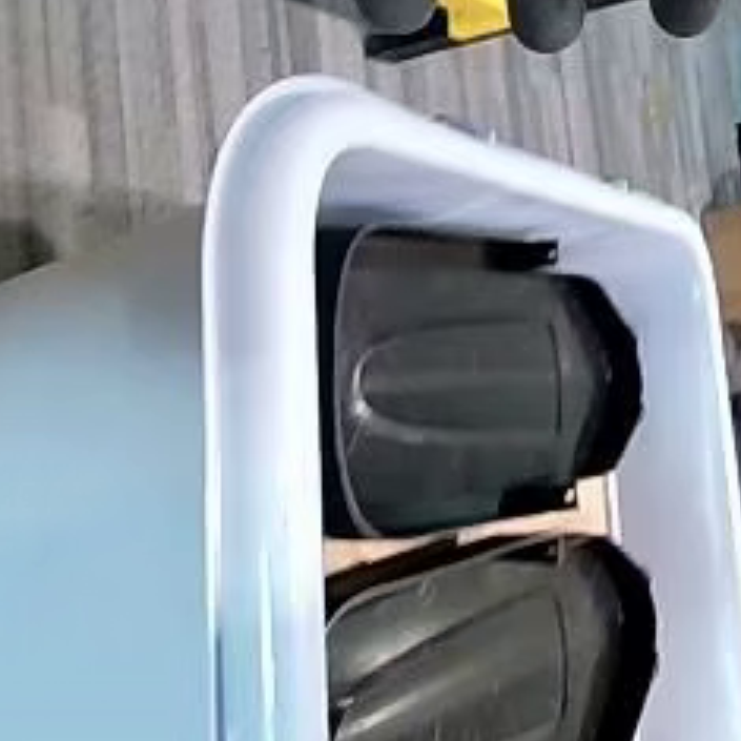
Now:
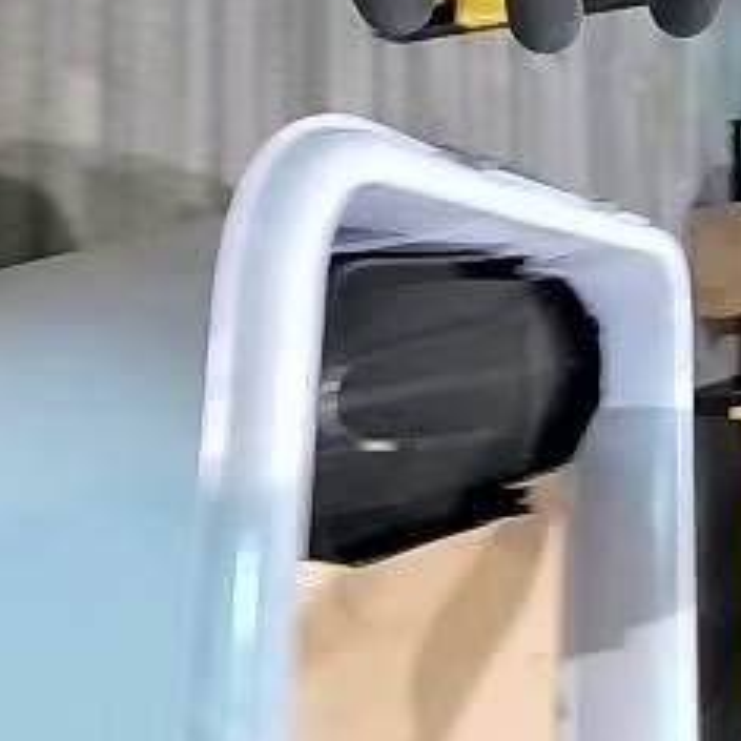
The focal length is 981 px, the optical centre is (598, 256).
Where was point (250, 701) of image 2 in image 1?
[280, 720]
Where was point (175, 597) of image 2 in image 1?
[186, 611]
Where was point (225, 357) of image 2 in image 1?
[219, 333]
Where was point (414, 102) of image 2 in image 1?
hidden
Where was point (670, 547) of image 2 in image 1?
[724, 540]
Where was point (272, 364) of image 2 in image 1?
[273, 336]
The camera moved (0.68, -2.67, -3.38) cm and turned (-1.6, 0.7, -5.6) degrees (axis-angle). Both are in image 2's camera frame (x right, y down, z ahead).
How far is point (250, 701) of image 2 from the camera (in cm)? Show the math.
Same point in image 1: (280, 720)
Lens distortion: small
Corrected for the turn = (280, 720) rotated by (1.6, -0.7, 5.6) degrees = (229, 655)
Disparity in y = 655 − 701 = -46 px
Pixels from centre = 655 − 256 = 399 px
Depth = (focal length × move down − pixels from centre × move ahead) / disparity = (981 × (-2.67) − 399 × (-3.38)) / (-46) = (-2619.27 − (-1348.62)) / (-46) = -1270.65 / (-46) = 27.6 cm
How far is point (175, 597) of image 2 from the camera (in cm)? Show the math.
Same point in image 1: (186, 611)
Lens distortion: small
Corrected for the turn = (186, 611) rotated by (1.6, -0.7, 5.6) degrees = (144, 540)
Disparity in y = 540 − 597 = -57 px
Pixels from centre = 540 − 256 = 284 px
Depth = (focal length × move down − pixels from centre × move ahead) / disparity = (981 × (-2.67) − 284 × (-3.38)) / (-57) = (-2619.27 − (-959.92)) / (-57) = -1659.35 / (-57) = 29.1 cm
